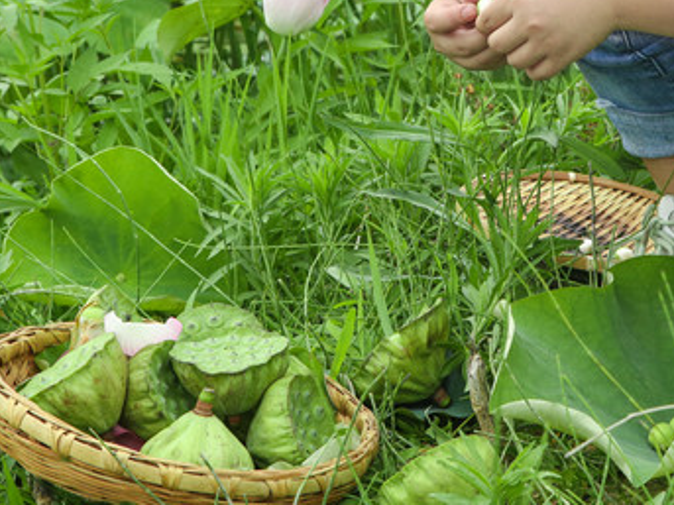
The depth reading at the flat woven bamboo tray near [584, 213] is 2.2 meters.
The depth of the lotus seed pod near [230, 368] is 1.7 meters.
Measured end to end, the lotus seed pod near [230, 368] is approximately 0.1 meters.
